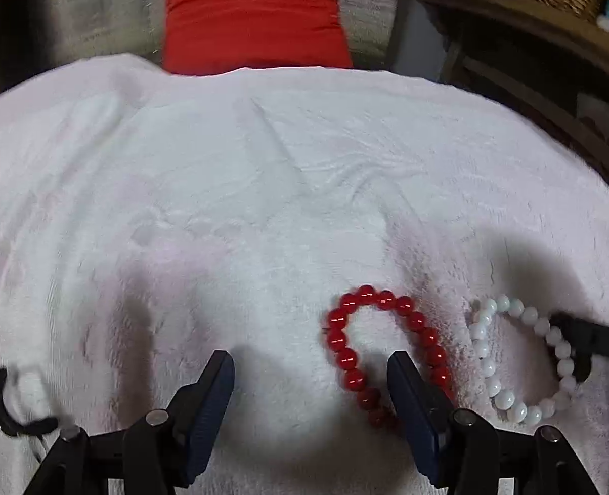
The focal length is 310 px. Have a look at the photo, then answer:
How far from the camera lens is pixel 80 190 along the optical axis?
208mm

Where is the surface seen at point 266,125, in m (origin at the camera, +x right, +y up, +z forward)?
(-0.035, 0.116, 0.278)

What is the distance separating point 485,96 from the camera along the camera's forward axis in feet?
2.575

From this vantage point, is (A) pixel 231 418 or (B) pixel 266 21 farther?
(B) pixel 266 21

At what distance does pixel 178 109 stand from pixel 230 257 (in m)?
0.259

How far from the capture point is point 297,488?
0.089 m

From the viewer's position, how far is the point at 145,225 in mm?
176

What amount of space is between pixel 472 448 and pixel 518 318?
0.117 meters

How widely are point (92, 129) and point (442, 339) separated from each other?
1.281 feet

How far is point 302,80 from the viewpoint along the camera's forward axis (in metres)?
0.404

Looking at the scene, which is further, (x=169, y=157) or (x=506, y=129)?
(x=506, y=129)

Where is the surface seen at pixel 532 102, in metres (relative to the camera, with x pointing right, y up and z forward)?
(0.602, 0.409, 0.600)

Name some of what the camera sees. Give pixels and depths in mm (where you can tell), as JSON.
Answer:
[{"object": "red cushion", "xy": [252, 15], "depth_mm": 521}, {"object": "pale pink blanket", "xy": [258, 182], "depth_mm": 206}, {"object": "red bead bracelet", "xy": [379, 344]}, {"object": "thin black band", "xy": [8, 425]}, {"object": "white bead bracelet", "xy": [490, 375]}]

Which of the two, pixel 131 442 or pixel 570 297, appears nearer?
pixel 131 442

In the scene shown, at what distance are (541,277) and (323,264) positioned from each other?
0.499ft

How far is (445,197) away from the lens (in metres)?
0.208

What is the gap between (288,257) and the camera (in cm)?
16.0

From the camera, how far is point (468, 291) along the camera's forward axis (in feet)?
0.494
